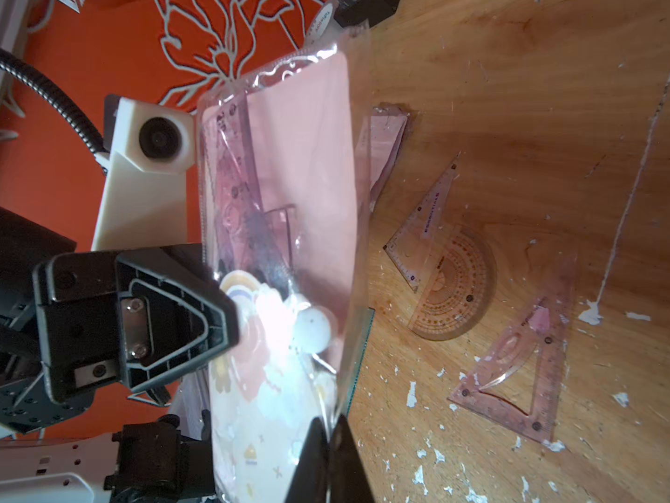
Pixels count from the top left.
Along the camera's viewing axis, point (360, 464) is 2.9 in out.
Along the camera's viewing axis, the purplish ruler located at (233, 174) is 4.9 in out.
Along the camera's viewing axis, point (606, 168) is 8.2 in out.
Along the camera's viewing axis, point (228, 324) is 5.0 in out.
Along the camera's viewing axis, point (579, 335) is 7.7 in out.
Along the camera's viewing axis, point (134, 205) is 6.2 in out.
